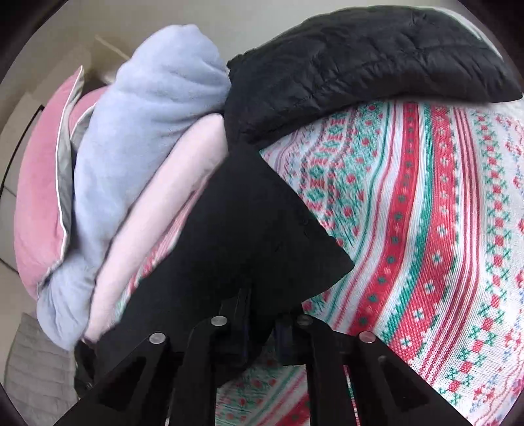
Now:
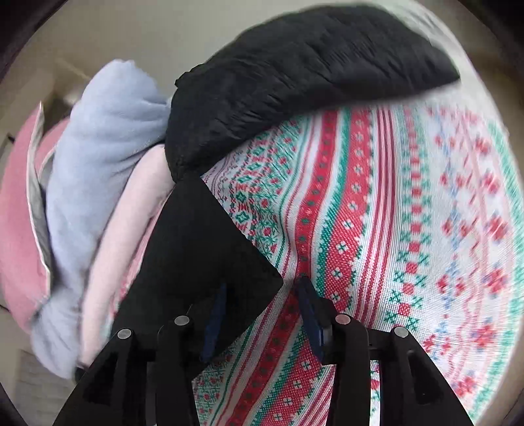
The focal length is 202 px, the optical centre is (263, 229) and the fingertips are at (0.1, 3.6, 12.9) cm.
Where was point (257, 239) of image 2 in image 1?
[336, 220]
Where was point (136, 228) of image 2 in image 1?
[175, 199]
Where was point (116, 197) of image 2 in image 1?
[158, 162]
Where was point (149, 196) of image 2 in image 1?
[196, 166]
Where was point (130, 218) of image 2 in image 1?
[171, 185]
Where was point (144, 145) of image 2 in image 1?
[199, 109]
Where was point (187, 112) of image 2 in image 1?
[262, 76]
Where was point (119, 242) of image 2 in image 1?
[153, 212]
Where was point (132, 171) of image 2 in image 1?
[181, 136]
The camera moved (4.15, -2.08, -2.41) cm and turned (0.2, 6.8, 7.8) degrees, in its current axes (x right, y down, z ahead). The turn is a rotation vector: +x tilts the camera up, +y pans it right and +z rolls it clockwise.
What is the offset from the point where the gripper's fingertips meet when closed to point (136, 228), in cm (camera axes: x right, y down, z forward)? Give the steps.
Match in image 1: (175, 199)
Lens distortion: too large to triangulate
Estimated depth ≈ 25.8 cm
Right of the camera ≈ -18.9 cm
Down from the camera ≈ -0.1 cm
From the fingertips = (right, down, depth) - fingertips = (-18.9, -0.1, 25.8) - (0.1, 3.6, 12.9) = (-19.0, -3.7, 12.9) cm
Would closing now pinch that exact spot? no
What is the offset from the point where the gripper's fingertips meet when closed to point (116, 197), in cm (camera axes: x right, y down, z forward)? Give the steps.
Match in image 1: (158, 162)
Lens distortion: significant, but it mostly cancels in the depth
Without the rotation = (158, 162) rotated by (-0.2, -6.8, -7.8) degrees = (117, 175)
Parallax in y = 175 - 197 = -22 px
Pixels from centre = 175 - 229 = -54 px
Depth = (focal length · move down - pixels from centre · move ahead) / parallax = (202 · (-2.08) - (-54) · (-2.41)) / (-22) = (-420.16 - 130.14) / (-22) = -550.3 / (-22) = 25.0 cm
Right of the camera ≈ -22.9 cm
Down from the camera ≈ -5.0 cm
From the fingertips = (right, down, depth) - fingertips = (-22.9, -5.0, 25.0) - (0.1, 3.6, 12.9) = (-23.0, -8.6, 12.1) cm
Would closing now pinch that exact spot? no
